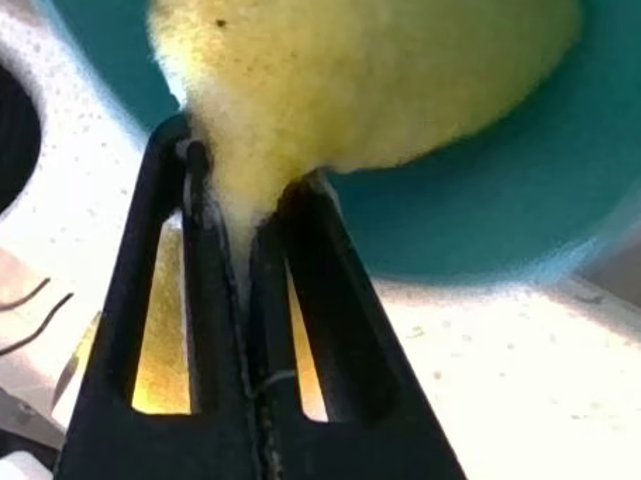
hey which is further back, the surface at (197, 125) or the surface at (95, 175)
The surface at (95, 175).
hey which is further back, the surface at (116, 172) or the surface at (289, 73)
The surface at (116, 172).
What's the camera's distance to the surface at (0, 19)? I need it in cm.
Roughly 33.5 centimetres.
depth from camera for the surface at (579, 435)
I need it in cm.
Roughly 31.5 centimetres.
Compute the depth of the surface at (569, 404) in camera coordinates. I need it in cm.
Roughly 31.2 centimetres.
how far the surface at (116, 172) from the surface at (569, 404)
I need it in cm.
Roughly 17.4 centimetres.
